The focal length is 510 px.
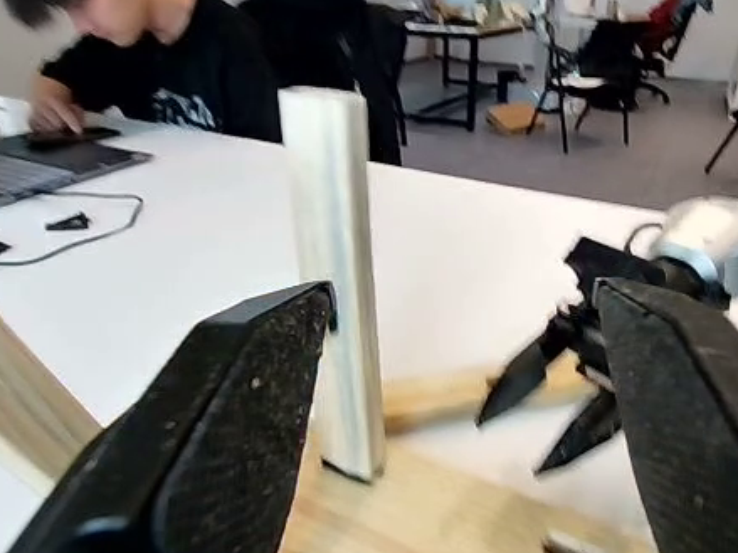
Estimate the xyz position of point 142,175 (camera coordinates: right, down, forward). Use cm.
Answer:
(-31.2, -14.2, 76.6)

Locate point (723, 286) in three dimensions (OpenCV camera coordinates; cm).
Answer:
(19.8, 0.6, 26.1)

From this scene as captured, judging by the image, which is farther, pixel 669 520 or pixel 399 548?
pixel 399 548

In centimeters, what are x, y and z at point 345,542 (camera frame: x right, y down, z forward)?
(-1.1, 13.0, 25.9)

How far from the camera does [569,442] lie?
0.23 meters

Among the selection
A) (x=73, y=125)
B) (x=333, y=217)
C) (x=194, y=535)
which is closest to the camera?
(x=194, y=535)

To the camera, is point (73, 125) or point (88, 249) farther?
point (73, 125)

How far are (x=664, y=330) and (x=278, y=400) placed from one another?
5.7 cm

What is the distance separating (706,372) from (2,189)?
80.6cm

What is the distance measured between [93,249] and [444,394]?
0.41 meters

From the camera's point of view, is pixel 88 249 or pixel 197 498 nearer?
pixel 197 498

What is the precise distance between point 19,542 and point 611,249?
0.28 metres

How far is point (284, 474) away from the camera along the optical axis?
81mm

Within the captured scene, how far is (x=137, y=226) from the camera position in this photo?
614 mm

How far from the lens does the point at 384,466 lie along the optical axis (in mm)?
291

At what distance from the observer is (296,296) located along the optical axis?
0.09m

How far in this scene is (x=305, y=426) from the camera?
0.09 m

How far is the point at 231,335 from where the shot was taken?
7.4cm

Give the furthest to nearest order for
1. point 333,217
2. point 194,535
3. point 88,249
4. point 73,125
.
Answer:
point 73,125, point 88,249, point 333,217, point 194,535

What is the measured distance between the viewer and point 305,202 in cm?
23.1

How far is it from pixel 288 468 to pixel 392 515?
0.21 m

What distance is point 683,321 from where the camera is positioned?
65 mm

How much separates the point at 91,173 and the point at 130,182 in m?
0.06
